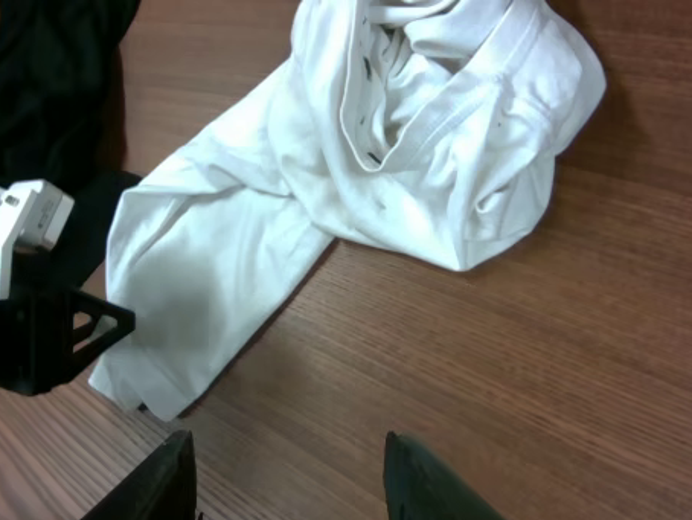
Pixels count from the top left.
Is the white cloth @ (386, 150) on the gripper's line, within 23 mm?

no

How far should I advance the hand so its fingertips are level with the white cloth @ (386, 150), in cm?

Estimated 22.2 cm.

